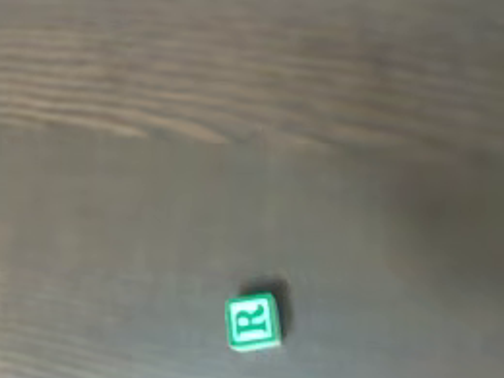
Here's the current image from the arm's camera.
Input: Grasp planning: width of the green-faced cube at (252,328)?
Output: Looks like 3.2 cm.
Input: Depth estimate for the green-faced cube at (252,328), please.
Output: The depth is 38.0 cm.
